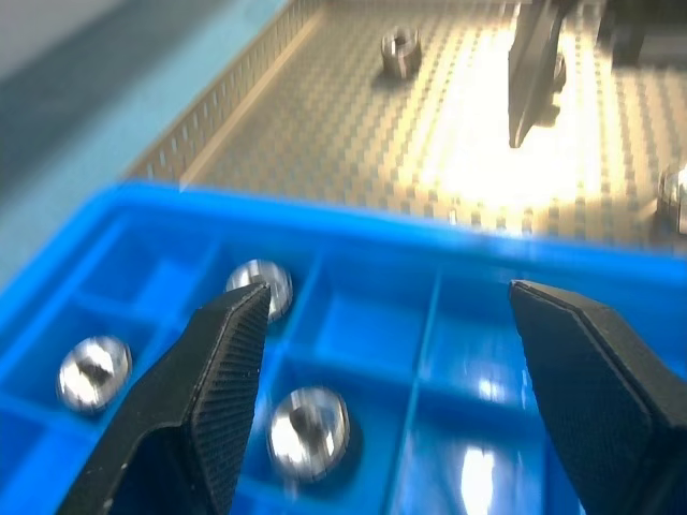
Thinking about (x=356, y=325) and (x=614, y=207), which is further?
(x=614, y=207)

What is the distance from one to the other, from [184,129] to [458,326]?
0.833 feet

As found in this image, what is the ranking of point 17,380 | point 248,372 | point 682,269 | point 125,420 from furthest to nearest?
point 17,380 → point 682,269 → point 248,372 → point 125,420

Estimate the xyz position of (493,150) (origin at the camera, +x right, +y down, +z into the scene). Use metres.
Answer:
(0.105, -0.077, 0.293)

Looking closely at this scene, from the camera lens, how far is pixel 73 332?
0.652 ft

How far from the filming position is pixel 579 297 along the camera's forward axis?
8.3cm

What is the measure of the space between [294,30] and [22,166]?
0.282 meters

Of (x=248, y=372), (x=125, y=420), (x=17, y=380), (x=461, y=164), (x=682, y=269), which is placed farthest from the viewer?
(x=461, y=164)

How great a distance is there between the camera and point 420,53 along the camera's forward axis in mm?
374

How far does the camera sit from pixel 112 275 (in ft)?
0.703

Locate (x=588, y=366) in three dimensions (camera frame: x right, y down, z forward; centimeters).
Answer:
(4.2, 1.8, 7.0)

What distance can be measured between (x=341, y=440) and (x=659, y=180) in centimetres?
25.1

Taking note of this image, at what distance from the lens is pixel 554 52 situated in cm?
15.6

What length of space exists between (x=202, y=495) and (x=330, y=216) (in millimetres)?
142

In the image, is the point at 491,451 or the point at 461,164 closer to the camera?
the point at 491,451

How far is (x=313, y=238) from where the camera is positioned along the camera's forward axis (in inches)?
7.85

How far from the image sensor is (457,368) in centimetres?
18.5

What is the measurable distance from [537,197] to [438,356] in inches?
5.33

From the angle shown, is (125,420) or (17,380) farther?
(17,380)

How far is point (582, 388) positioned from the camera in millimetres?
72

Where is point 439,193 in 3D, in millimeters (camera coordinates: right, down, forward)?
(62, -44, 274)

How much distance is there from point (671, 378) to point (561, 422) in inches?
0.85

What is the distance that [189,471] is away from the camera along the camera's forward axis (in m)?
0.061
